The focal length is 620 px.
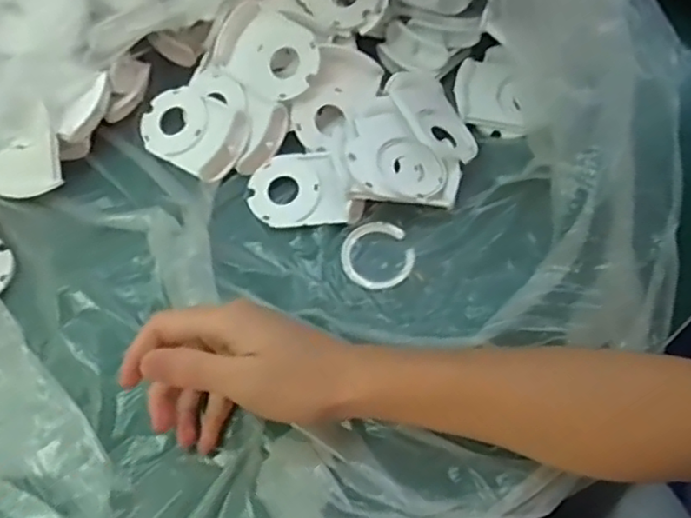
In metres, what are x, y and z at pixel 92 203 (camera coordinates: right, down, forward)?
(-0.184, -0.040, 0.461)

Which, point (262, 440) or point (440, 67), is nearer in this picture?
point (262, 440)

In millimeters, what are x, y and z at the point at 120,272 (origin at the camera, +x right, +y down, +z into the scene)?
(-155, 9, 437)

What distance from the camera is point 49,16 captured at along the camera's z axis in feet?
1.569

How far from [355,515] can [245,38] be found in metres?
0.342

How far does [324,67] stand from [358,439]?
27.5 cm

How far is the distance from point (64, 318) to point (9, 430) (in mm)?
73

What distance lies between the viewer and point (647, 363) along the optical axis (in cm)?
35.4

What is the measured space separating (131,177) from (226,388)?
0.217m

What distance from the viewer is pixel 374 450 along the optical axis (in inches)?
14.55

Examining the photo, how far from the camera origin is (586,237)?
0.367 metres

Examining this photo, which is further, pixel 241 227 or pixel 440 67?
pixel 440 67

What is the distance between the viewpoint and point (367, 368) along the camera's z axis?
34.7cm

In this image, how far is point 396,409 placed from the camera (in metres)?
0.348

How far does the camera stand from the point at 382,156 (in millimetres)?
442

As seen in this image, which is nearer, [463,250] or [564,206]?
[564,206]

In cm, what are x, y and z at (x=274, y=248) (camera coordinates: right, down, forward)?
(-5.0, -0.8, 43.9)

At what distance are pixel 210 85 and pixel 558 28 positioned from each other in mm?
255

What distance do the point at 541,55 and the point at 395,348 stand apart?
217 mm

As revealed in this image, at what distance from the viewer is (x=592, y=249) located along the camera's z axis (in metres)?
0.370

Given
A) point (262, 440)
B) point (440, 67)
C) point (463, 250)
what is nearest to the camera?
point (262, 440)

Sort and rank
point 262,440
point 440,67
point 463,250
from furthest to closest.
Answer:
1. point 440,67
2. point 463,250
3. point 262,440

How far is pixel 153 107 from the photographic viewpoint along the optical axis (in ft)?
1.598
